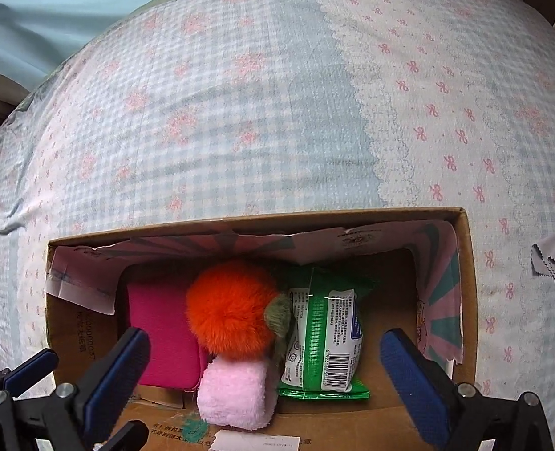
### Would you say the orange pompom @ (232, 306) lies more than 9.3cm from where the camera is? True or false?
true

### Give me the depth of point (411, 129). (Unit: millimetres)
234mm

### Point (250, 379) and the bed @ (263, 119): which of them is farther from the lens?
the bed @ (263, 119)

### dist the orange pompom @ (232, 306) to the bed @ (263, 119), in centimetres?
19.2cm

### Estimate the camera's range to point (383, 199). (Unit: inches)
9.0in

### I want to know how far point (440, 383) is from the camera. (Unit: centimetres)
6.7cm

